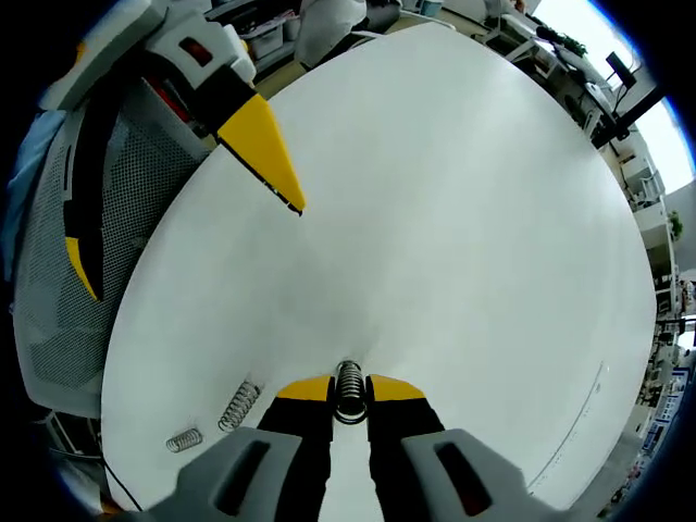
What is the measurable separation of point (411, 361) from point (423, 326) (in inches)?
1.07

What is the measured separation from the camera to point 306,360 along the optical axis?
151 millimetres

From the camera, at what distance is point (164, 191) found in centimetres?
16.2

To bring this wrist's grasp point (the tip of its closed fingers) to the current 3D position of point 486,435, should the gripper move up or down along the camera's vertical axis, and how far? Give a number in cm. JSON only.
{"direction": "down", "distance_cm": 9.6}

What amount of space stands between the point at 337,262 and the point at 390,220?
5.1cm

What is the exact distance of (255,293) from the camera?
0.155m

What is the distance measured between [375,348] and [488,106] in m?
0.314

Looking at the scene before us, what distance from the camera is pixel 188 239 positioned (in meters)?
0.157

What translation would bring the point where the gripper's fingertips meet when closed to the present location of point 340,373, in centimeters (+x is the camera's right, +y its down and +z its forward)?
(-1.1, 0.1, 0.3)

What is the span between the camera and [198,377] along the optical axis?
142 mm

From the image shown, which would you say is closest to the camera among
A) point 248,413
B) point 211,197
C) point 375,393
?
point 375,393

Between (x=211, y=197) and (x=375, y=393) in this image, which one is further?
(x=211, y=197)

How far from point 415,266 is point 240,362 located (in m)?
0.149

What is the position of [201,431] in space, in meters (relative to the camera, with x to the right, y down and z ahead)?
(-0.135, 0.145, 0.134)

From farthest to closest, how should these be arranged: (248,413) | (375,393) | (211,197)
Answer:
1. (211,197)
2. (248,413)
3. (375,393)

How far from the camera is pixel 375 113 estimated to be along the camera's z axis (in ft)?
0.601

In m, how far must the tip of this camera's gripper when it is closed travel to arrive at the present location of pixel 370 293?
0.058

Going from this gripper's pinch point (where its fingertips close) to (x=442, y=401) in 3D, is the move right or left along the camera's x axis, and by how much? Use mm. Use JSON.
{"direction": "right", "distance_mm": 68}

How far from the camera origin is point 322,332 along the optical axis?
15.4 centimetres

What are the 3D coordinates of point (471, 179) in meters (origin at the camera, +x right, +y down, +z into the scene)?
(0.109, -0.082, 0.179)

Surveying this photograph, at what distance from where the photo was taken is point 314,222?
6.48 inches

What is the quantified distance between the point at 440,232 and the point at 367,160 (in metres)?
0.084

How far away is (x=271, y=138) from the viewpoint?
0.209ft

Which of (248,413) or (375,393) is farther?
(248,413)

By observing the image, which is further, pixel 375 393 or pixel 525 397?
pixel 525 397

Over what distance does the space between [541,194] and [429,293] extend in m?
0.191

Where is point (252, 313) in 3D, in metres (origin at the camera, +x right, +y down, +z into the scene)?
(-0.072, 0.032, 0.153)
